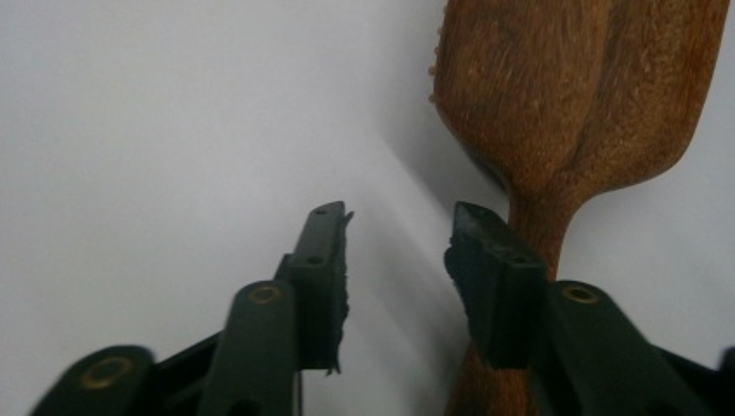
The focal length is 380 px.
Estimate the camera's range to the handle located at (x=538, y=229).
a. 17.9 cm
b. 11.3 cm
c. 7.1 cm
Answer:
b
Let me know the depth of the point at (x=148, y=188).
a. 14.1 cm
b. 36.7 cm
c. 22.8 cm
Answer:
a
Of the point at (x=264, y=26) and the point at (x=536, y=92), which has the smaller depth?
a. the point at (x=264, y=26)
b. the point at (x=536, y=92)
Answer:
b
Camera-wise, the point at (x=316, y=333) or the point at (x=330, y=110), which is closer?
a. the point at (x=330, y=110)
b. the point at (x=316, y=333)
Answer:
b
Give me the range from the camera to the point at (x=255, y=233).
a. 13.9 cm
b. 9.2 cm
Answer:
a
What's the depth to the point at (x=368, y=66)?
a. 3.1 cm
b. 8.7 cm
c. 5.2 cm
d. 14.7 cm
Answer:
d
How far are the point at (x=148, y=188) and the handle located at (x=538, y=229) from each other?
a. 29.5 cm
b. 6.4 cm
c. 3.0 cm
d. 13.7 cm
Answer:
d
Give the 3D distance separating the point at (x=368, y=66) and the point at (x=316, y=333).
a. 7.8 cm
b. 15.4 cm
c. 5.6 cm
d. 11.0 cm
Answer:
d
